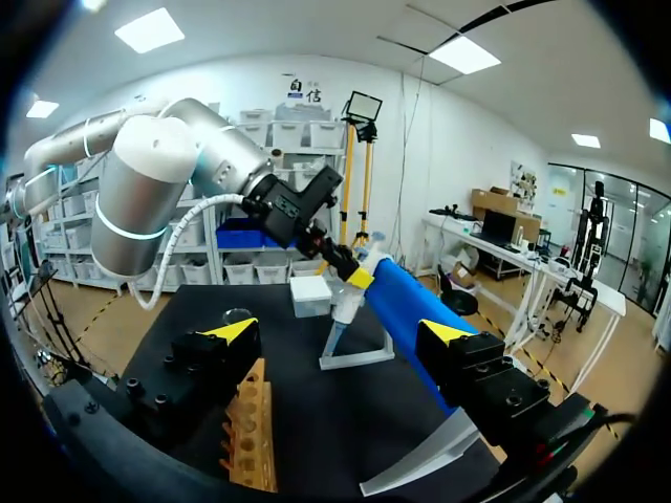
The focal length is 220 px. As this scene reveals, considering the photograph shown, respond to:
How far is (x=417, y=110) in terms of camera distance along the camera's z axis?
232.3 cm

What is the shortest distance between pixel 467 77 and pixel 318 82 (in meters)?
1.830

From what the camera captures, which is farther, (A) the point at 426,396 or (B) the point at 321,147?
(B) the point at 321,147

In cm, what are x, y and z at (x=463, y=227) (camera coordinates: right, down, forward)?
(117.3, -15.7, 185.9)

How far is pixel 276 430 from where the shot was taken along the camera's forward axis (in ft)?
0.842

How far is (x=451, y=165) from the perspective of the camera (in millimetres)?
2654

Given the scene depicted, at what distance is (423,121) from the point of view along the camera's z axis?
238.0cm

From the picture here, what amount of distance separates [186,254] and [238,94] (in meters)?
1.816

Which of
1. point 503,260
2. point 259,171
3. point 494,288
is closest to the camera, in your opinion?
point 259,171

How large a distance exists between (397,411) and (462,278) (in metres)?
1.949

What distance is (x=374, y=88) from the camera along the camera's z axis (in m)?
2.118

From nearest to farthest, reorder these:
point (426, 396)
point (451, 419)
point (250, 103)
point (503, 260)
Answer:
point (451, 419) → point (426, 396) → point (250, 103) → point (503, 260)

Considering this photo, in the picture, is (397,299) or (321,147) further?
(321,147)

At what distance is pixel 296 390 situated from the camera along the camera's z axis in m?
0.350

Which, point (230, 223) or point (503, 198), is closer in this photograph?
point (230, 223)

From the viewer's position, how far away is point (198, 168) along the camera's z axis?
0.710 feet

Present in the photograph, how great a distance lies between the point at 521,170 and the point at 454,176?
195.8cm

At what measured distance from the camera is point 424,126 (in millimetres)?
2404

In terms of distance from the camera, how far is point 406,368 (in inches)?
16.14

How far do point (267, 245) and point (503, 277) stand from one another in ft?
10.489

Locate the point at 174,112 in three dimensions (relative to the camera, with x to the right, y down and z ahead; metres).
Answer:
(-0.218, -0.174, 0.191)

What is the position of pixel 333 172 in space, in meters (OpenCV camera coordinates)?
(-0.007, -0.088, 0.261)

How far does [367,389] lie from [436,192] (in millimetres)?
2840
